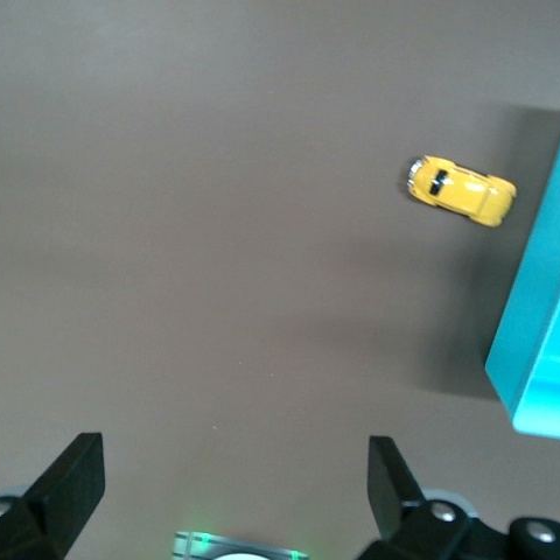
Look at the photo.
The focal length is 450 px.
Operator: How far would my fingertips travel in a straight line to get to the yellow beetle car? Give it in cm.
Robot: 37.4 cm.
